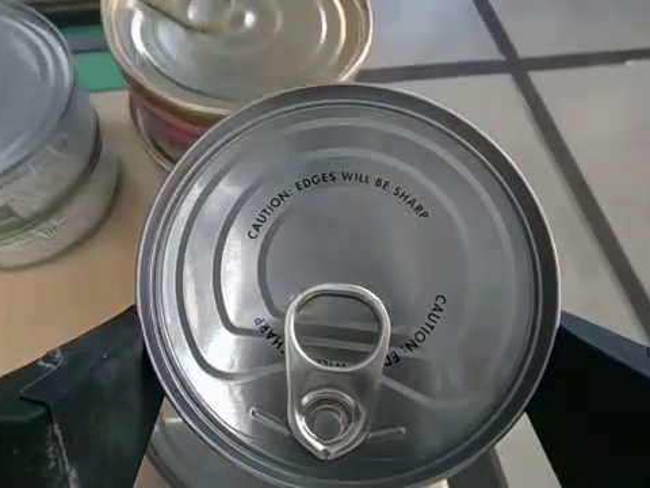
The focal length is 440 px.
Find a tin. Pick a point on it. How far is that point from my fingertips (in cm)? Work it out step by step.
Where the fingertips would meet: at (348, 320), depth ~ 10.9 cm
Tin: at (347, 293), depth ~ 9.3 cm
Ahead = object depth - fingertip depth = 9.3 - 10.9 = -1.6 cm
Right of the fingertips ~ -0.2 cm
Down from the fingertips ~ -0.8 cm
Straight-line distance = sqrt(ahead**2 + right**2 + down**2) = sqrt((-1.6)**2 + (-0.2)**2 + (-0.8)**2) = 1.8 cm
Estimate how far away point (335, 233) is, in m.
0.10
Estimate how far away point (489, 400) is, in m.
0.09
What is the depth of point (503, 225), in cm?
9.5
